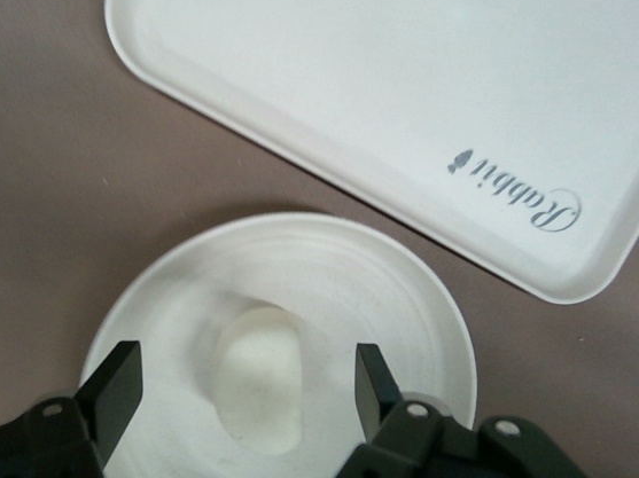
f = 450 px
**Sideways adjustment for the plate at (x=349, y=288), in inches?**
1.9in to the right.

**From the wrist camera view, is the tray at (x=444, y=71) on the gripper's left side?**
No.

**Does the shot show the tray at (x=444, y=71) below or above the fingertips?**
Above.

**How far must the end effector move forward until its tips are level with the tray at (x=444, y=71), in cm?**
7.8cm.

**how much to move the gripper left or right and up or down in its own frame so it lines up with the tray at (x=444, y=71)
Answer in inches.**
3.9in to the right, 5.0in up.

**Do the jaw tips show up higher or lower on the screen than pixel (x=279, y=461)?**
Higher.

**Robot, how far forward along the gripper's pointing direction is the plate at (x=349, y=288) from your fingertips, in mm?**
68mm.

